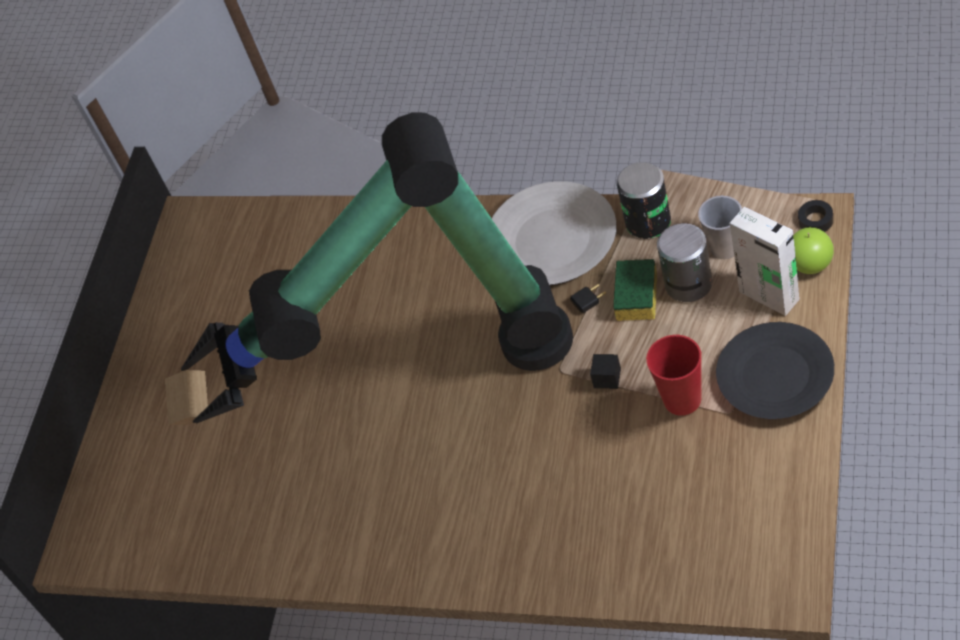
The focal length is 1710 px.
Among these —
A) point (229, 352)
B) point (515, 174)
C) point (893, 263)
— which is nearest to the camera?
point (229, 352)

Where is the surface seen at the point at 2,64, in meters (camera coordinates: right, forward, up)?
(-1.328, 4.752, 0.710)

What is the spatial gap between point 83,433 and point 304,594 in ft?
1.66

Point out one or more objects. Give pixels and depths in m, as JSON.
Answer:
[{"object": "cup", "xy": [677, 372], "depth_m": 2.530}]

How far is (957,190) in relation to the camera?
3.81 metres

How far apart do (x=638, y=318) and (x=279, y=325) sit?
0.60 m

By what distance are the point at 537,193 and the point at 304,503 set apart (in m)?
0.65

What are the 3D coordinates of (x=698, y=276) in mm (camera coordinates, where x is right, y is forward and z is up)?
(331, 2592, 66)

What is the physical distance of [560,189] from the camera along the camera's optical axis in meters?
2.81

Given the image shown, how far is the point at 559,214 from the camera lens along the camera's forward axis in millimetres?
2798

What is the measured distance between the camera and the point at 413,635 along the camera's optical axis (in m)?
3.44

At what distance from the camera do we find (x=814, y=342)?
8.309 ft

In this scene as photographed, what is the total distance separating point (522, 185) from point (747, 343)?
1.60 meters

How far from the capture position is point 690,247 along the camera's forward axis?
8.410 feet

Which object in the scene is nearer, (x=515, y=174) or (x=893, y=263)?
(x=893, y=263)

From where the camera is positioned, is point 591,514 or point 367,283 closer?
point 591,514

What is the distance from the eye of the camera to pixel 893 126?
12.993ft

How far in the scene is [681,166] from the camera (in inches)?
158.33
